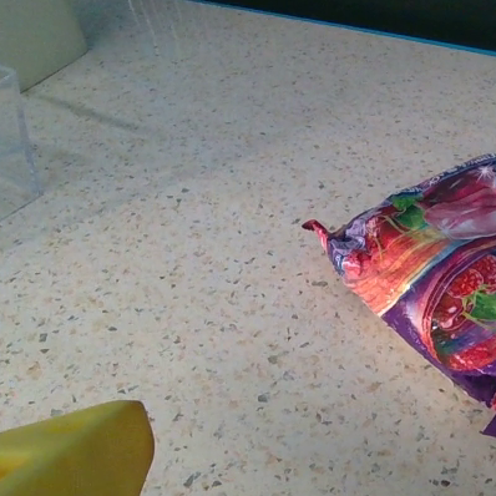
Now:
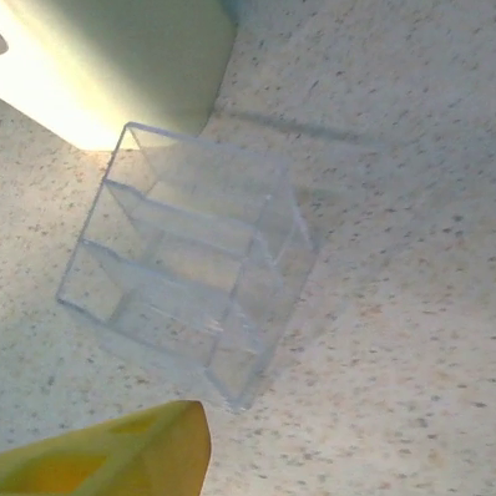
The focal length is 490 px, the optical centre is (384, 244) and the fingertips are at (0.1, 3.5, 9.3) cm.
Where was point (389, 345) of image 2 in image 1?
[57, 271]
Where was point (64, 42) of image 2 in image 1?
out of view
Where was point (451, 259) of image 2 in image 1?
[160, 216]
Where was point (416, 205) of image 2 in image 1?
[155, 176]
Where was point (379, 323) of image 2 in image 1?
[60, 253]
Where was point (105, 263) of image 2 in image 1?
out of view
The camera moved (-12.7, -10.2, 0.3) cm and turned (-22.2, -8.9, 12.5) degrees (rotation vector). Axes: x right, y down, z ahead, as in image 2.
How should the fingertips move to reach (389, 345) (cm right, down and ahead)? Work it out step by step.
In image 1: (57, 271)
Lens distortion: small
Corrected for the turn = (57, 271) rotated by (22.2, 8.9, -12.5) degrees = (143, 143)
Parallax in x = 143 − 389 = -246 px
Pixels from centre = 143 − 384 = -241 px
Depth = (focal length × move right − pixels from centre × move ahead) / parallax = (490 × (-12.7) − (-241) × 0.3) / (-246) = (-6223 − (-72.3)) / (-246) = -6150.7 / (-246) = 25.0 cm
Right of the camera = (x − centre x) × depth / focal length = (389 − 384) × 25.0 / 490 = 0.3 cm
Down from the camera = (y − centre y) × depth / focal length = (345 − 244) × 25.0 / 490 = 5.2 cm
Offset = (right, down, depth) − fingertips = (0.3, 5.2, 25.0) − (0.1, 3.5, 9.3) = (0.2, 1.7, 15.7) cm
If I closed now, would that point be between the fingertips? no
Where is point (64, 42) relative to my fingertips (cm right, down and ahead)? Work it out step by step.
In image 1: out of view, so can't triangulate
Depth by eye ≈ 24.1 cm
Right of the camera ≈ -16.0 cm
Down from the camera ≈ -10.1 cm
Offset = (right, down, depth) − fingertips = (-16.0, -10.1, 24.1) − (0.1, 3.5, 9.3) = (-16.1, -13.6, 14.8) cm
If I closed now, would that point be between the fingertips? no
